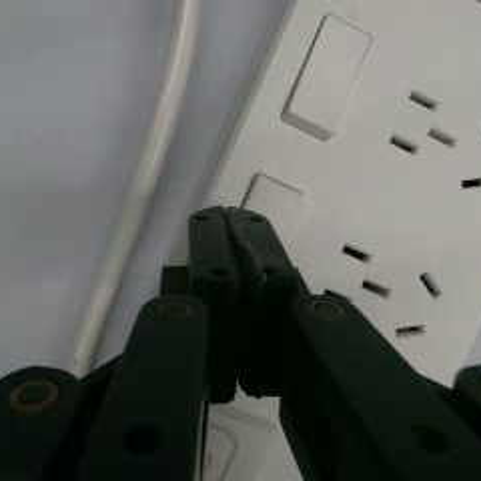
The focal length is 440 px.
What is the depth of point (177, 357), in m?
0.063
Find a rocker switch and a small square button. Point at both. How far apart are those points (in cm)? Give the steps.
Rocker switch: pixel (325, 79), depth ≈ 11.0 cm
Small square button: pixel (275, 191), depth ≈ 11.1 cm
Offset across the image ≈ 3.1 cm
Depth offset = 11.1 - 11.0 = 0.1 cm
Total distance = sqrt(offset across the image^2 + depth offset^2) = sqrt(3.1^2 + 0.1^2) = 3.1 cm
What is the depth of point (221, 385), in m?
0.081
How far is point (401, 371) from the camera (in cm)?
6.2
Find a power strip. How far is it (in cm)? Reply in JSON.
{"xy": [409, 201], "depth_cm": 11.6}
